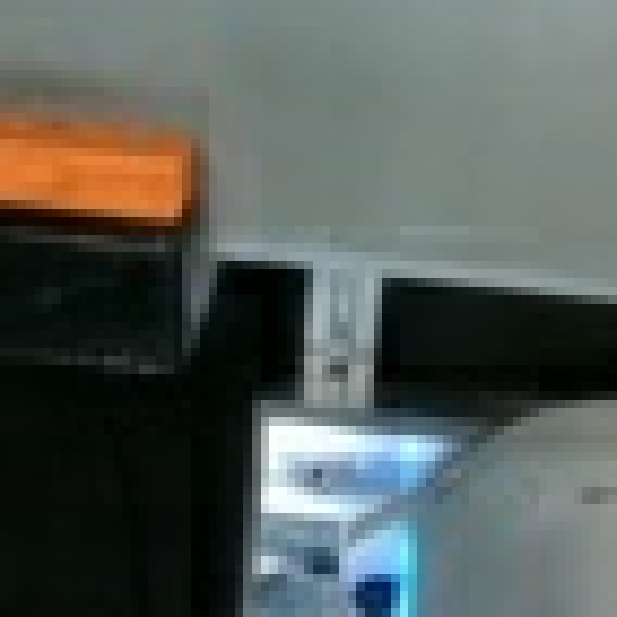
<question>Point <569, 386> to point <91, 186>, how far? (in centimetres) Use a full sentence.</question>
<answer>Point <91, 186> lies at a distance from point <569, 386> of about 20.8 cm.</answer>
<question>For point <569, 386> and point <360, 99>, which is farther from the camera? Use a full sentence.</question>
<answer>Of point <569, 386> and point <360, 99>, the one sitting further away is point <569, 386>.</answer>
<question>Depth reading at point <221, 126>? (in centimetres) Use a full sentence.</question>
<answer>Point <221, 126> is at a depth of 28.2 cm.</answer>
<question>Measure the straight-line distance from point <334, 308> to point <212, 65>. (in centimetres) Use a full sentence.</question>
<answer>The distance of point <334, 308> from point <212, 65> is about 17.6 cm.</answer>
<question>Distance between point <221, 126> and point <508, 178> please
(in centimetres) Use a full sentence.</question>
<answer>distance from point <221, 126> to point <508, 178> is roughly 6.2 cm</answer>
